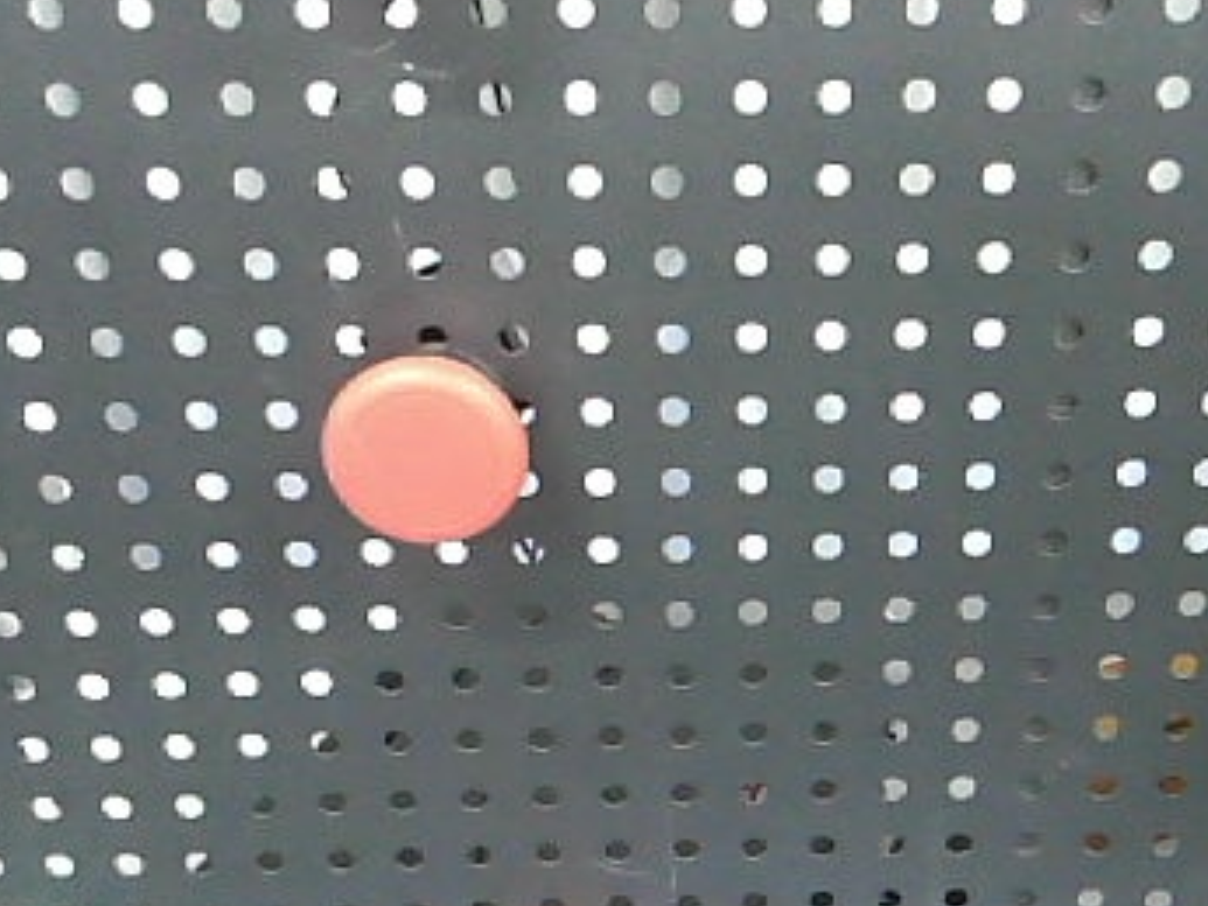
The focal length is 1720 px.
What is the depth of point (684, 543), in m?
0.363
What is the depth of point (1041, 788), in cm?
39.2
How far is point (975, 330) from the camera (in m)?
0.342
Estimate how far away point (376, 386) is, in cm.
32.2
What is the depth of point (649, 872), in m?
0.402
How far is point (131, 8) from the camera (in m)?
0.313
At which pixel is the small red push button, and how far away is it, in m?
(421, 449), 0.326 m
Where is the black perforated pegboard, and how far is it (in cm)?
(929, 557), 36.6 cm
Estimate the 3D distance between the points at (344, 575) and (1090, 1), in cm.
18.8
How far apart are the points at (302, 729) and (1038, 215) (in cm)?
19.2
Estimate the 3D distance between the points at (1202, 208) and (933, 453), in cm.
7.1
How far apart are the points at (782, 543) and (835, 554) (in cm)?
1.1
